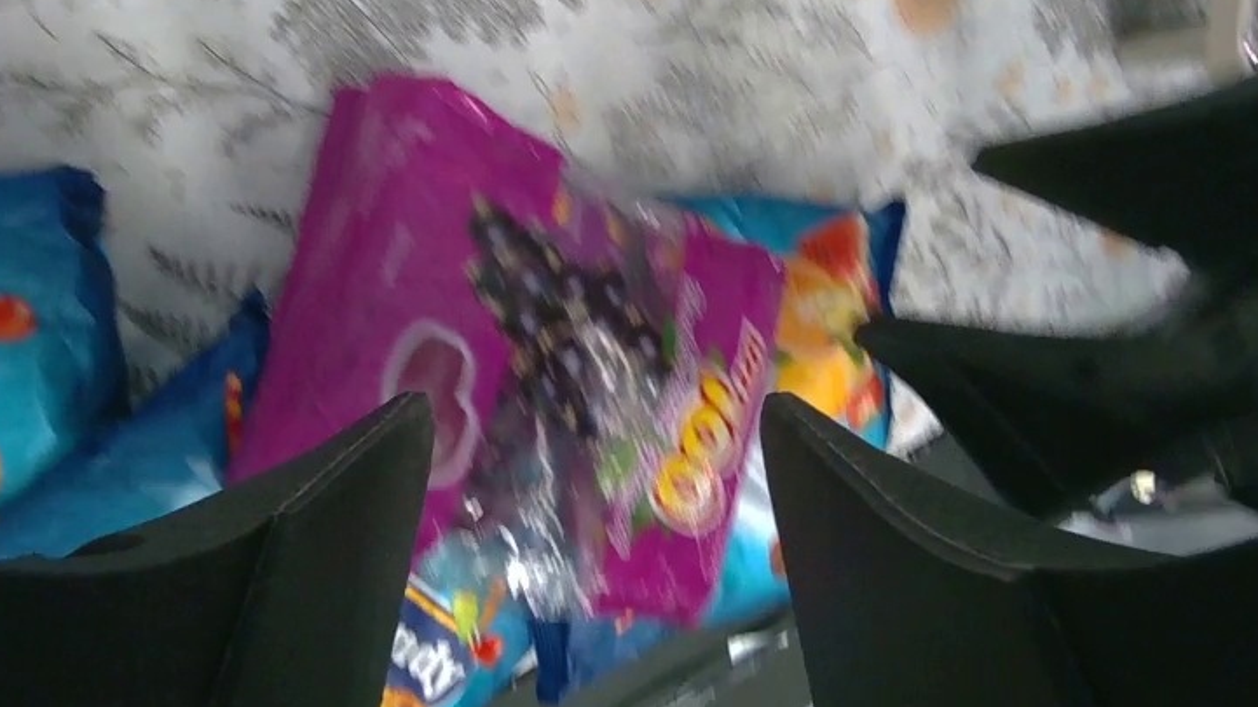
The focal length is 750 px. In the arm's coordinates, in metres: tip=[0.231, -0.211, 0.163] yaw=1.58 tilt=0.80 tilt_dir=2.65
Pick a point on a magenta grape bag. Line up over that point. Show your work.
Magenta grape bag: pixel (517, 294)
Spot straight below the gripper: (502, 332)
Offset right in the picture ≈ 0.006 m
Offset up in the picture ≈ 0.010 m
Picture right, in the arm's axes = (cos(yaw), sin(yaw)) = (cos(1.58), sin(1.58)) = (-0.009, 1.000)
Picture up, in the arm's axes = (-sin(yaw), cos(yaw)) = (-1.000, -0.009)
Move = offset right × picture right + offset up × picture up = 0.006 × (-0.009, 1.000) + 0.010 × (-1.000, -0.009) = (-0.010, 0.006) m
Target = tip + move = (0.231, -0.211) + (-0.010, 0.006) = (0.221, -0.205) m
Distance to move = √((-0.010)² + 0.006²) = 0.012 m
Lined up before moving (within 0.02 m)? 0.012 < 0.02, so yes
